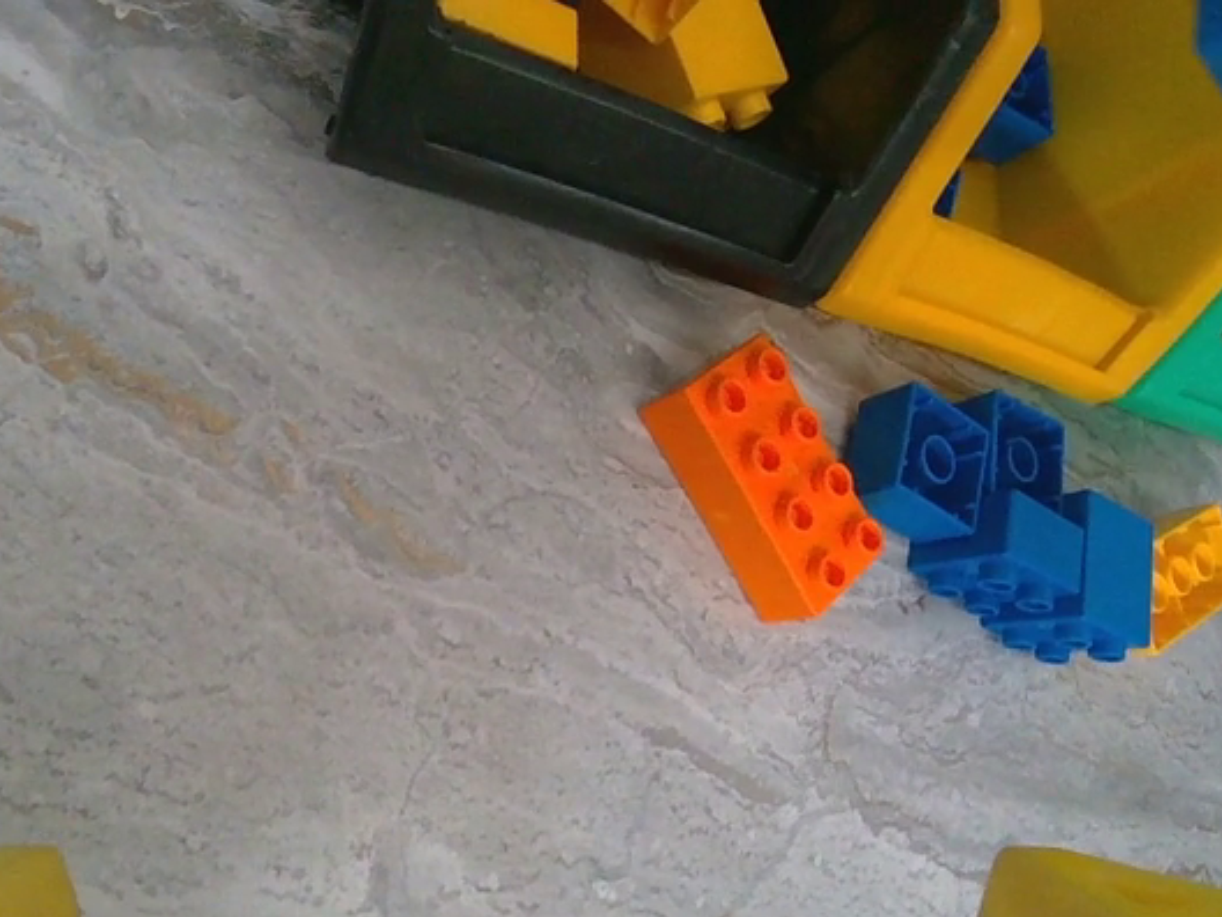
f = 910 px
Question: Checking: how far is the yellow bin at (1095, 244) from the orange brick at (741, 441) (cm)?
Answer: 15.1

